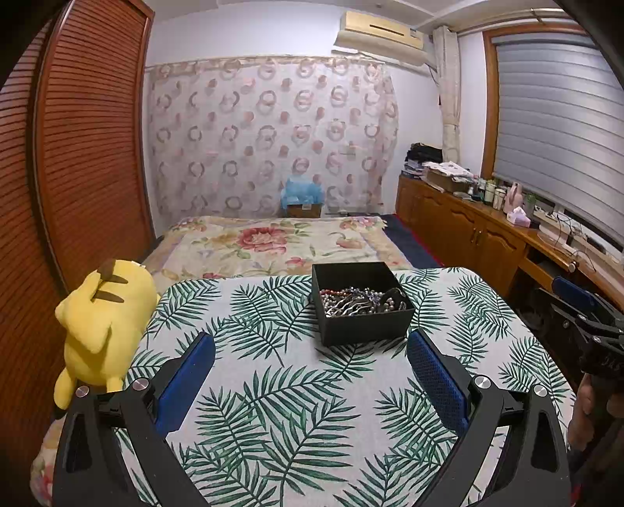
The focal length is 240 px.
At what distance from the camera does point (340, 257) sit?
1125 millimetres

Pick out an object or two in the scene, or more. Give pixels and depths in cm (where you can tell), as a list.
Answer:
- leaf-print bench (273, 390): 25.3 cm
- black box (361, 308)

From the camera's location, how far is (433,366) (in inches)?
3.25

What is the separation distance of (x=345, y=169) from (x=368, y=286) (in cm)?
192.6

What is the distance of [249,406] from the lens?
9.07 inches

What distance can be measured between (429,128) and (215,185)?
218.7 centimetres

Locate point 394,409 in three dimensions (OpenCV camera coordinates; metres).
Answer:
(0.095, 0.167, 0.230)

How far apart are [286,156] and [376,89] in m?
1.074

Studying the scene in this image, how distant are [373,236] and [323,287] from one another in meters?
1.023

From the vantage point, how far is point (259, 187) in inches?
80.86

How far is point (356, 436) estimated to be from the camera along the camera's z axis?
0.666 feet

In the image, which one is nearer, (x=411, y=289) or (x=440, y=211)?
(x=411, y=289)

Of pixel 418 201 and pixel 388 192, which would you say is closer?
pixel 418 201

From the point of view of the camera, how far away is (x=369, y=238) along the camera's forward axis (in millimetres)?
1346

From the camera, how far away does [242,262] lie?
3.393 feet

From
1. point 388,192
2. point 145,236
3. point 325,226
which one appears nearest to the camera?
point 145,236

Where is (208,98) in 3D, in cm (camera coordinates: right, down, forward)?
(-88.4, -142.8, 154.6)

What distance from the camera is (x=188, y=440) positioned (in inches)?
7.05
